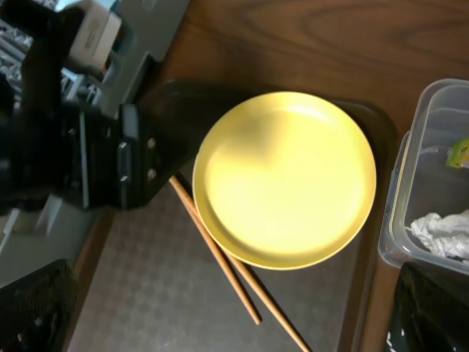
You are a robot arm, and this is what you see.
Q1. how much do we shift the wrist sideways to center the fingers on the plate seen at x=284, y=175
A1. About 55 millimetres right.

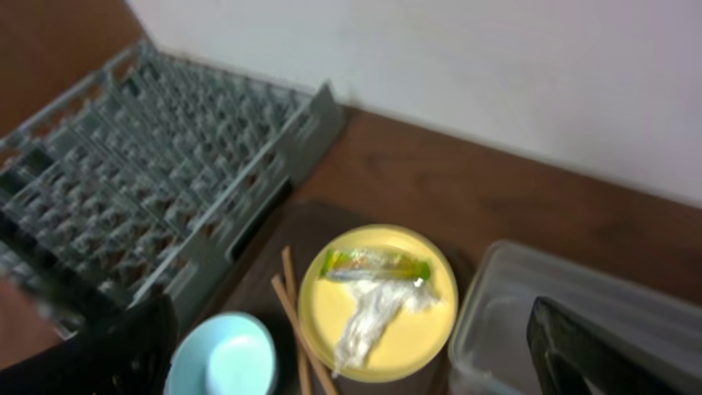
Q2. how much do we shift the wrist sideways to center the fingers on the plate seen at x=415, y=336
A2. About 75 millimetres right.

